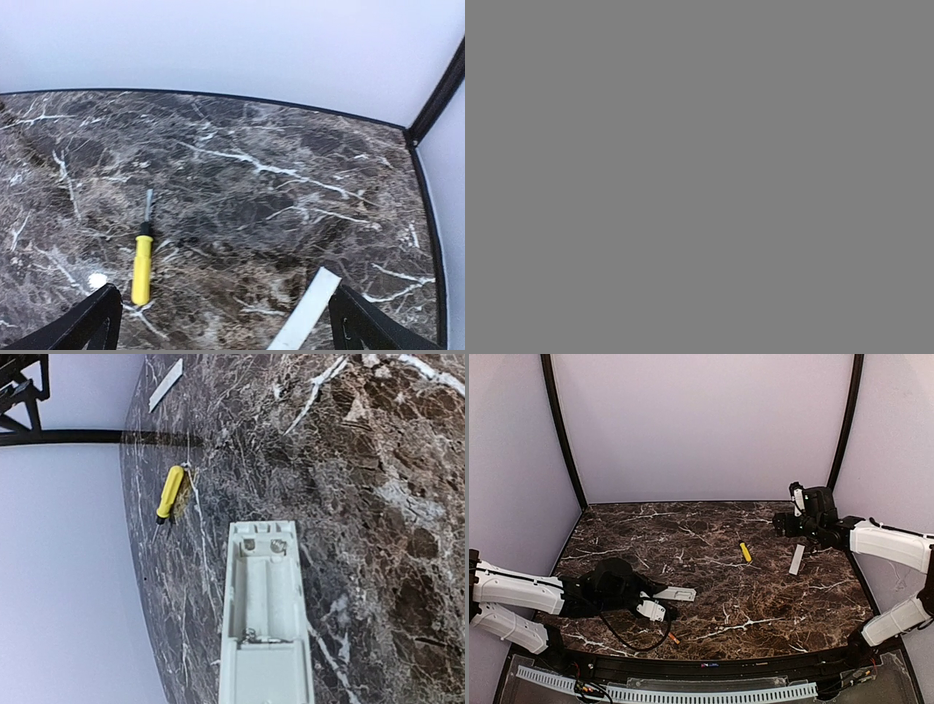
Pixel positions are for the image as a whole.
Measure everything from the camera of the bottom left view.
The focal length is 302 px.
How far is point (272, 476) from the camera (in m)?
0.22
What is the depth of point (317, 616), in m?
0.20
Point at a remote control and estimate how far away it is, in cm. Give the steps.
Position in the image: (267, 644)
Edges: (221, 648), (309, 648)
Apparent size = 309 - 221 = 88 px
Actual size: about 2.8 cm
Depth = focal length * actual size / apparent size = 302 * 2.8 / 88 = 9.6 cm
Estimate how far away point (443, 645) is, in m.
0.13
